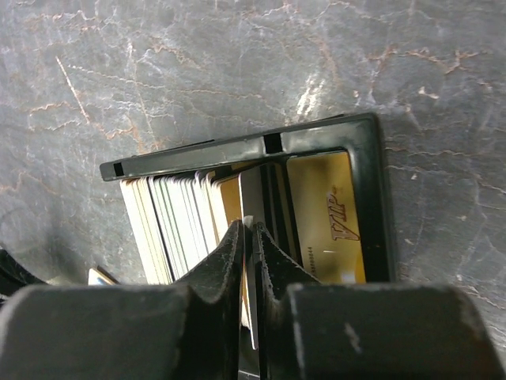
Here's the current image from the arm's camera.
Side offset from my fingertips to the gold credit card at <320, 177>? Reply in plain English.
1.7 inches right or so.

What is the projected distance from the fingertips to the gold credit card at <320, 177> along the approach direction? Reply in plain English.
Close to 1.5 inches.

